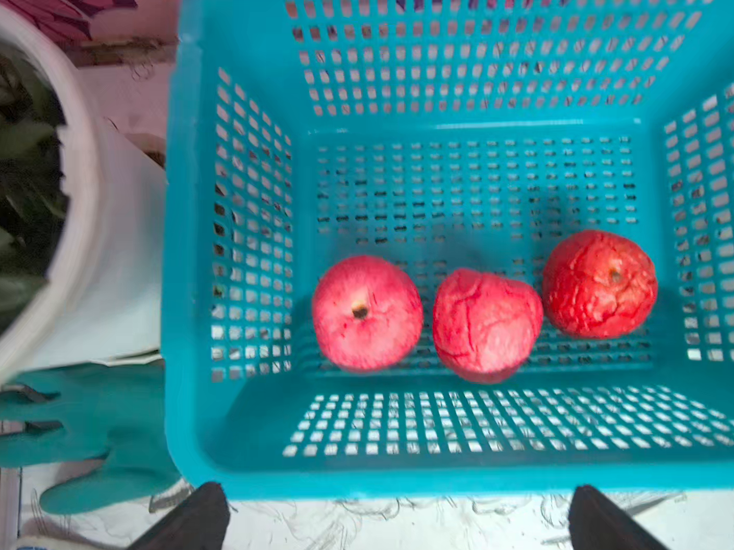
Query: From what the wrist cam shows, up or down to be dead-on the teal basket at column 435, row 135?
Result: Up.
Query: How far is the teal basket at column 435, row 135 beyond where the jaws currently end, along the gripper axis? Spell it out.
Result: Twenty-five centimetres.
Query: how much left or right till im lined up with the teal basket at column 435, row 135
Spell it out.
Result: Right: three centimetres.
